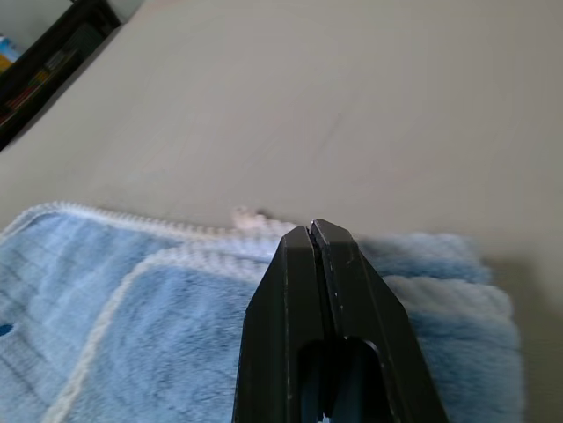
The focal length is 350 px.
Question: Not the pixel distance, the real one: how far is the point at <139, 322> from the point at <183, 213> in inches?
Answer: Approx. 3.1 inches.

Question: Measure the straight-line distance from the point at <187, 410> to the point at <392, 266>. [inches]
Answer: Approx. 2.8 inches.

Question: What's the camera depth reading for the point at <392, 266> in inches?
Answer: Approx. 3.9 inches.

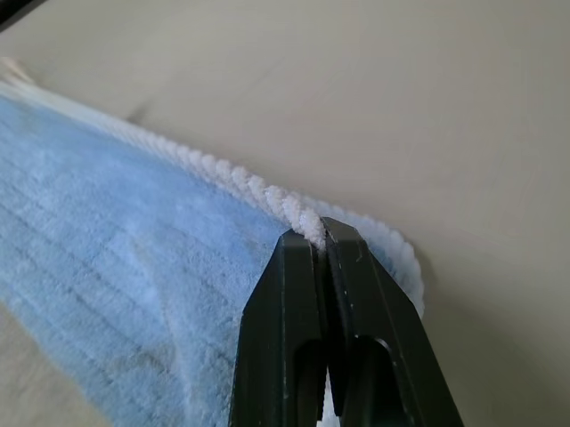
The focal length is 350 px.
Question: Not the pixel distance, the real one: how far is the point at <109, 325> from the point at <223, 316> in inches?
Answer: Approx. 1.7 inches.

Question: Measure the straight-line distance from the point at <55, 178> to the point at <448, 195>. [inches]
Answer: Approx. 6.7 inches.

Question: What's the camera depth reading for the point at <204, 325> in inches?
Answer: Approx. 3.7 inches.

